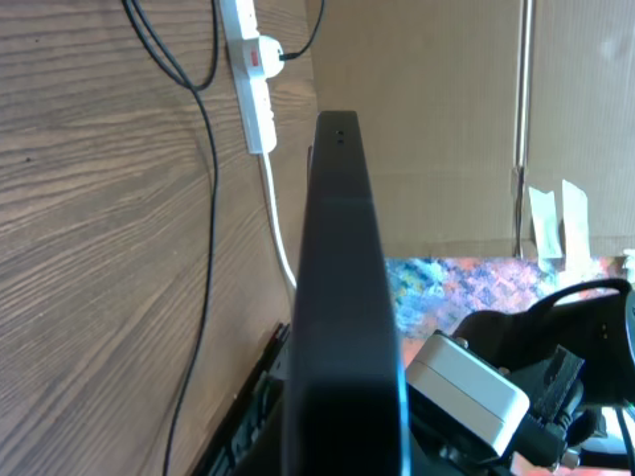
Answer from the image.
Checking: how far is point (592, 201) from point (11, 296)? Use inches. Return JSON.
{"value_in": 41.1}
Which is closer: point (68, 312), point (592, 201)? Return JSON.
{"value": "point (68, 312)"}
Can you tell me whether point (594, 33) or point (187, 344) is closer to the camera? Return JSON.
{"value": "point (187, 344)"}
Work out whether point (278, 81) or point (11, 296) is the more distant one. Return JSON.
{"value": "point (278, 81)"}
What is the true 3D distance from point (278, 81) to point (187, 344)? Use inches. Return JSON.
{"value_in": 18.8}
